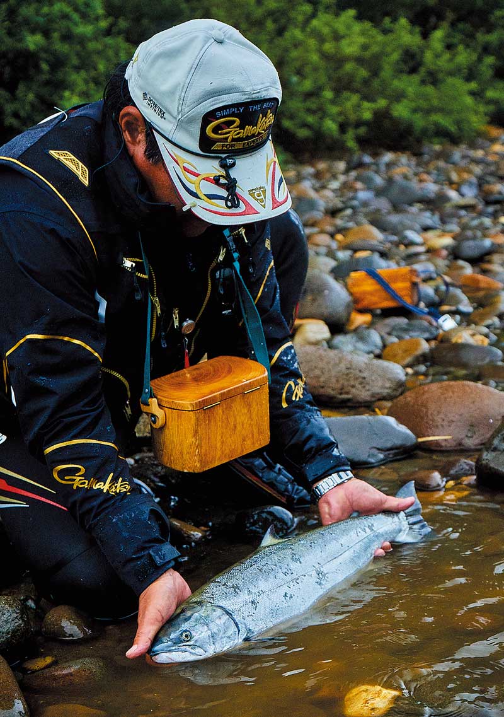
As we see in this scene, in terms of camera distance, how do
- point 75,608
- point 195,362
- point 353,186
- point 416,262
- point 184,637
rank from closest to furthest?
point 184,637 → point 75,608 → point 195,362 → point 416,262 → point 353,186

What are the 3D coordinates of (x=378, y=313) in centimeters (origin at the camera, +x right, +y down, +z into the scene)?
(118, -42, 791)

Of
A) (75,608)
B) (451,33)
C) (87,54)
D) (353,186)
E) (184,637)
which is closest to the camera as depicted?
(184,637)

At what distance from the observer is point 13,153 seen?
324 cm

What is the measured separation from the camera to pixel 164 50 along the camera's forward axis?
3023mm

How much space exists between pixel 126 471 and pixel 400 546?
4.53 feet

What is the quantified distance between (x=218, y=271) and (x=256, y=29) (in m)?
13.8

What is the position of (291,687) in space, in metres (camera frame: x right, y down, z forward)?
(0.14, 1.13, 2.91)

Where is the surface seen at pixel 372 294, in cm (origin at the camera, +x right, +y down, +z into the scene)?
(112, -60, 784)

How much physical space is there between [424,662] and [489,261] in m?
7.25

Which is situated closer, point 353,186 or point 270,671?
point 270,671

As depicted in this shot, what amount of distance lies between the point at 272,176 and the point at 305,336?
3.80 m

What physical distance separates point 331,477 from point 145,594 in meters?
1.10

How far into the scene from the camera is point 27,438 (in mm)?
3211

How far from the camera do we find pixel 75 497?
3174 mm

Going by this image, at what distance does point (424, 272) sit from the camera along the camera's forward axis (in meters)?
8.49

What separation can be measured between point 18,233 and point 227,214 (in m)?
0.76

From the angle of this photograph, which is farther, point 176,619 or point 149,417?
point 149,417

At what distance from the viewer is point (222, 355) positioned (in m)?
4.23

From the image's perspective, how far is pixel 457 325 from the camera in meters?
7.54

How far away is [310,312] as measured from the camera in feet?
24.2

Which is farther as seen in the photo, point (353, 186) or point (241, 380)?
point (353, 186)

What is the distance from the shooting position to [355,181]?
13867 mm
